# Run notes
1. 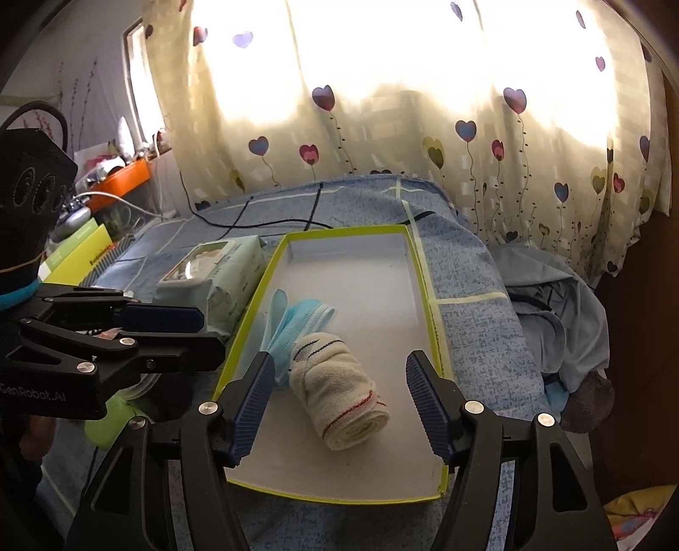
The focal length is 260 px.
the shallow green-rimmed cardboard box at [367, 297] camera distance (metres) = 0.27
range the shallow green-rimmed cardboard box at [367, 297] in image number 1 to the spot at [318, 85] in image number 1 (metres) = 0.50
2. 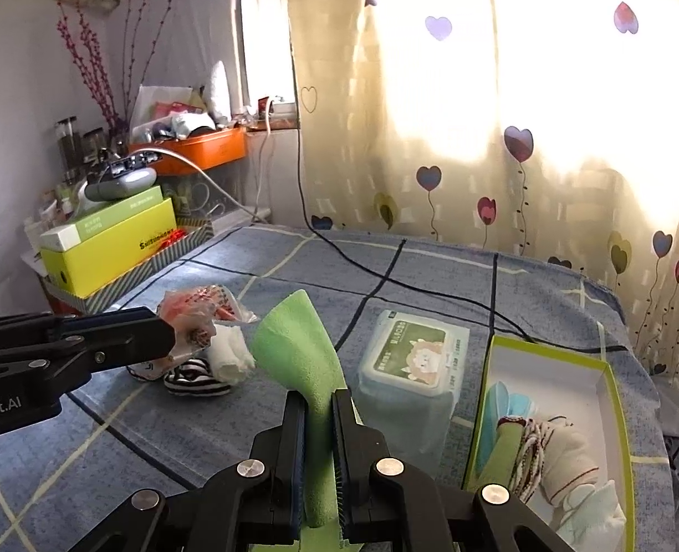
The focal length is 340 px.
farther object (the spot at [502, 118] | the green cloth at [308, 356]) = spot at [502, 118]
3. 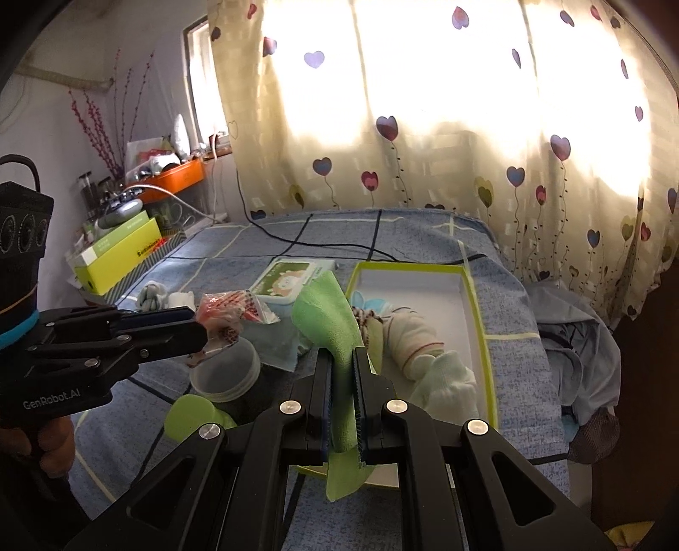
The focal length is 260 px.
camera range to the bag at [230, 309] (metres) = 0.15
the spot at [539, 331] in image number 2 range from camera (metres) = 0.39
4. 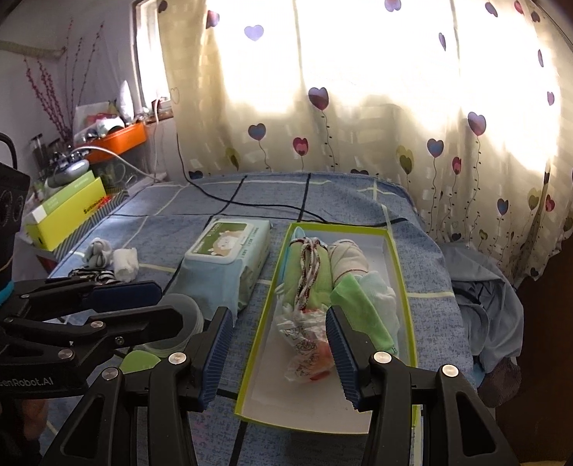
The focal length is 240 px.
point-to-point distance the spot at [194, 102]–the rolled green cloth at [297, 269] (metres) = 0.52
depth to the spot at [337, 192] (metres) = 0.50
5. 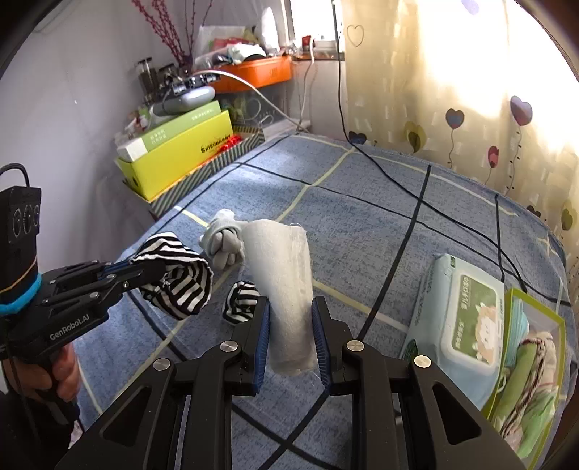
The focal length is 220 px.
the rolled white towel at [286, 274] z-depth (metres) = 0.12
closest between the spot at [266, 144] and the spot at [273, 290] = spot at [273, 290]
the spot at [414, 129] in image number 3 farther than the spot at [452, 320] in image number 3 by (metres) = 0.18
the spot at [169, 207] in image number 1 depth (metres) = 0.72
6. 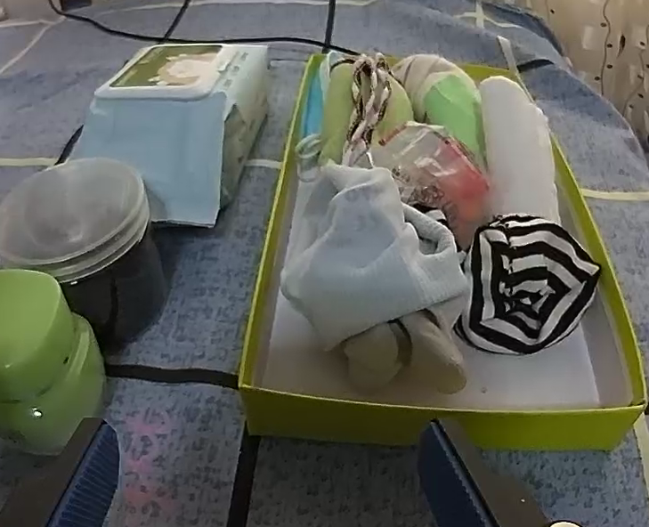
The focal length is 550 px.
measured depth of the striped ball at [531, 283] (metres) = 0.21
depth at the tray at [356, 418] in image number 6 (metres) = 0.18
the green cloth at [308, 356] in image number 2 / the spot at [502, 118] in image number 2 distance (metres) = 0.59
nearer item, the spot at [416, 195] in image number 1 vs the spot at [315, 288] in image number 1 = spot at [315, 288] in image number 1
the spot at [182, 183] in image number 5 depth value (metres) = 0.38
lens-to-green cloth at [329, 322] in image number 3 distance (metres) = 0.12
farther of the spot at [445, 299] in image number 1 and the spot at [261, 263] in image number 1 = spot at [261, 263] in image number 1
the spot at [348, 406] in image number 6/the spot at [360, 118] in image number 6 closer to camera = spot at [348, 406] in image number 6
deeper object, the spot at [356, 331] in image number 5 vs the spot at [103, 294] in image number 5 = spot at [356, 331] in image number 5
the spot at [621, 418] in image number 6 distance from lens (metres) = 0.18
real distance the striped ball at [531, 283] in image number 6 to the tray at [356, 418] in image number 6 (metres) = 0.09
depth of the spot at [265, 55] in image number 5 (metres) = 0.43
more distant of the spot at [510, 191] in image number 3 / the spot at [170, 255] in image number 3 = spot at [170, 255] in image number 3
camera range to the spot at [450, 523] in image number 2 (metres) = 0.06
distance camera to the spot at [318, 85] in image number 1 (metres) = 0.45
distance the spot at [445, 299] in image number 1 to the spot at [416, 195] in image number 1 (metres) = 0.26
